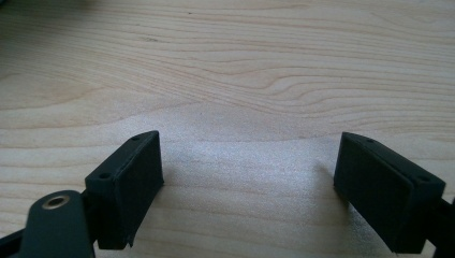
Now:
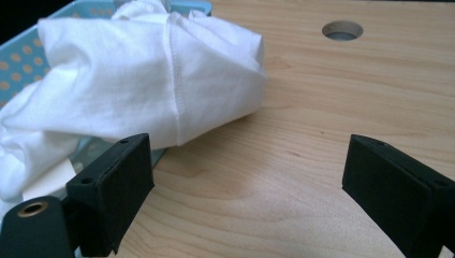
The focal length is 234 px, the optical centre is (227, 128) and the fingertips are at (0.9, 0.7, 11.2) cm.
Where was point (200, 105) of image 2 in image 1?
out of view
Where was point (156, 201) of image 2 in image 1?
out of view
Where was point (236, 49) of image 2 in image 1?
out of view
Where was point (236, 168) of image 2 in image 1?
[63, 65]
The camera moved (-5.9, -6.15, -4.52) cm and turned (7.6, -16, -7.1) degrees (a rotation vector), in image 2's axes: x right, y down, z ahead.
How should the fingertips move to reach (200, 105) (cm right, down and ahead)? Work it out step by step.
Match in image 1: out of view, so can't triangulate
Estimated depth ≈ 15.7 cm
Right of the camera = (x - centre x) · depth / focal length = (200 - 227) · 15.7 / 234 = -1.8 cm
Down from the camera = (y - centre y) · depth / focal length = (105 - 128) · 15.7 / 234 = -1.5 cm
From the fingertips = (right, down, depth) - fingertips = (-1.8, -1.5, 15.7) - (0.9, 0.7, 11.2) = (-2.7, -2.2, 4.5) cm
If I closed now, would that point be between the fingertips? no
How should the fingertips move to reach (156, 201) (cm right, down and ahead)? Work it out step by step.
Match in image 1: out of view, so can't triangulate
Estimated depth ≈ 20.0 cm
Right of the camera = (x - centre x) · depth / focal length = (156 - 227) · 20.0 / 234 = -6.1 cm
Down from the camera = (y - centre y) · depth / focal length = (201 - 128) · 20.0 / 234 = 6.2 cm
From the fingertips = (right, down, depth) - fingertips = (-6.1, 6.2, 20.0) - (0.9, 0.7, 11.2) = (-7.0, 5.5, 8.8) cm
If I closed now, would that point be between the fingertips? no
